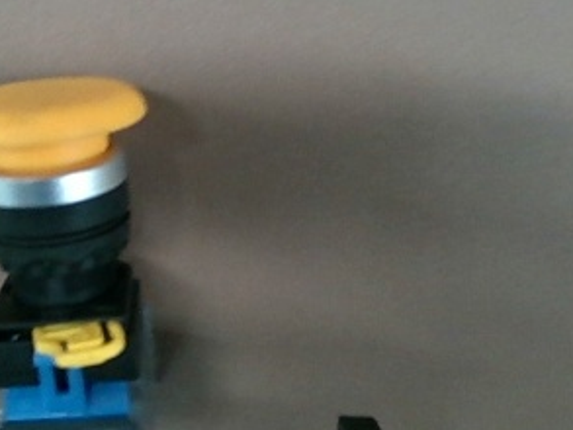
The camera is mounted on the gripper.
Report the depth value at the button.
Roughly 138mm
